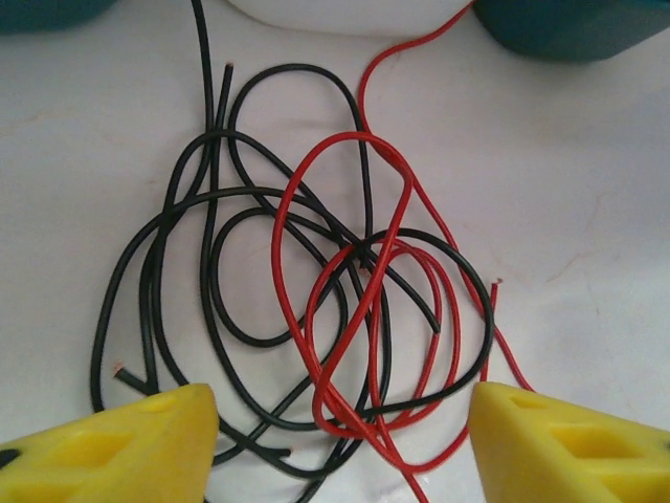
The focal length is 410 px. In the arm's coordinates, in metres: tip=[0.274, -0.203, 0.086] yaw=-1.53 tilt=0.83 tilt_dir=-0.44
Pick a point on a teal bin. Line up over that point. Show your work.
Teal bin: pixel (559, 30)
Spot straight below the gripper: (259, 388)
Error right in the image ≈ 0.153 m
Error up in the image ≈ 0.189 m
Image right, in the arm's axes = (cos(yaw), sin(yaw)) = (cos(-1.53), sin(-1.53)) = (0.041, -0.999)
Image up, in the arm's axes = (-sin(yaw), cos(yaw)) = (0.999, 0.041)
Move = error right * image right + error up * image up = 0.153 * (0.041, -0.999) + 0.189 * (0.999, 0.041) = (0.195, -0.145) m
New position = tip + move = (0.274, -0.203) + (0.195, -0.145) = (0.469, -0.348) m
Distance to move = sqrt(0.195^2 + (-0.145)^2) = 0.243 m
Lined up before the move (within 0.02 m)? 0.243 >= 0.02, so no
